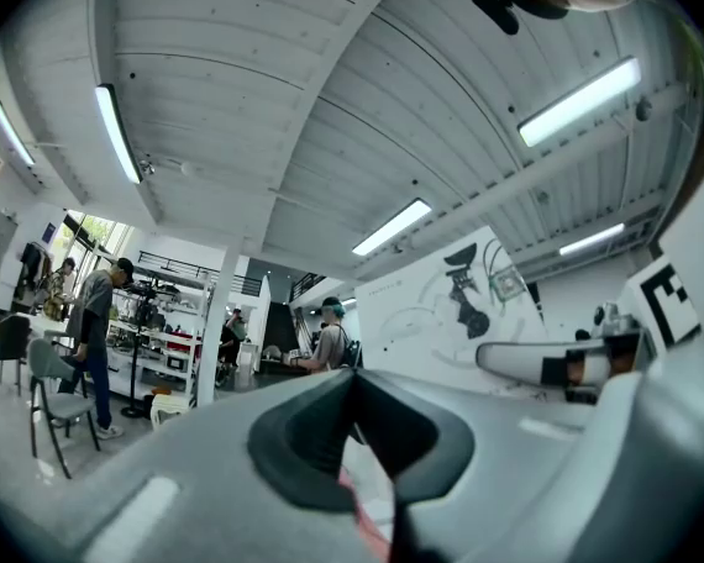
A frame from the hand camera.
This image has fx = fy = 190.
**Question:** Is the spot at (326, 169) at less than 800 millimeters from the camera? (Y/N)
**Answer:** N.

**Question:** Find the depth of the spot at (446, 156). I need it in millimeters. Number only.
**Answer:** 1471

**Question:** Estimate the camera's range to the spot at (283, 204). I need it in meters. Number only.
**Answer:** 2.204

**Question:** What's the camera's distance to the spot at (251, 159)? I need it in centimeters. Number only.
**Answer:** 154.0

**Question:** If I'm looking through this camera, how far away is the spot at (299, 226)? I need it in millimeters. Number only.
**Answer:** 2649

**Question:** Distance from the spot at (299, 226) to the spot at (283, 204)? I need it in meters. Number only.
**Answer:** 0.488

